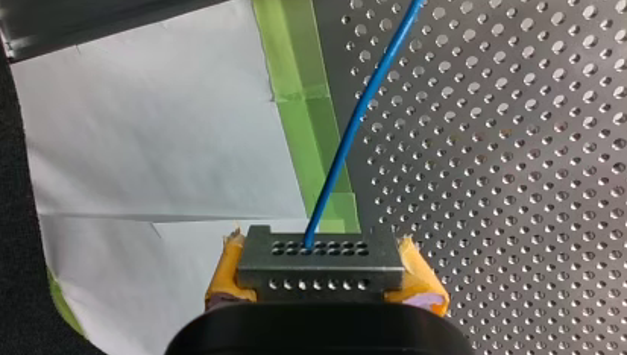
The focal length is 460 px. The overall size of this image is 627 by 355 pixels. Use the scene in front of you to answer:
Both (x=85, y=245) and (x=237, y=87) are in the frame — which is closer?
(x=237, y=87)

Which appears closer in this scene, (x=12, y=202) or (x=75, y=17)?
(x=75, y=17)

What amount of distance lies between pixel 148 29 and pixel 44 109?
16.3cm

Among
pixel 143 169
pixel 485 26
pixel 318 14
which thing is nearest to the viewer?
pixel 485 26

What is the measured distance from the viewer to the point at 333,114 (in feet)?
1.309

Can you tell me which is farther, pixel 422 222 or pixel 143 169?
pixel 143 169

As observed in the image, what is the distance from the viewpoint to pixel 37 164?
0.521 meters

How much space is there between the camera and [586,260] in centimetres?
39.5

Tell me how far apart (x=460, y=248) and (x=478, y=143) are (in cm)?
10.3

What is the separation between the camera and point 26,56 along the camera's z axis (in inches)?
18.27

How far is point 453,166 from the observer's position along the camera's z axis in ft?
1.282

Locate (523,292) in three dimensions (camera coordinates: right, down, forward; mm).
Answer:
(194, 106, 423)

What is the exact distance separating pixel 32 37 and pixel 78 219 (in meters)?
0.205

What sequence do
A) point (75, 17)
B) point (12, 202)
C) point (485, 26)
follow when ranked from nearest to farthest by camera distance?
point (485, 26), point (75, 17), point (12, 202)

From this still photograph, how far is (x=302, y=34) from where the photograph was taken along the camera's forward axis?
0.377m

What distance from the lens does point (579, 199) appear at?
1.230 feet

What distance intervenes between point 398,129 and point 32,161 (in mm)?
413

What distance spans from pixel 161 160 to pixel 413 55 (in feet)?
0.886

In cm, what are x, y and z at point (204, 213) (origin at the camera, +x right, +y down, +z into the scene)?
(-11.6, 3.8, 48.5)

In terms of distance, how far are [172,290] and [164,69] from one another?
272 millimetres

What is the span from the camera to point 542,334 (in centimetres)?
43.5

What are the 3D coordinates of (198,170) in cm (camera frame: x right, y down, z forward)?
(-11.7, -0.7, 46.3)

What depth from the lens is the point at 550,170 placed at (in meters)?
0.371
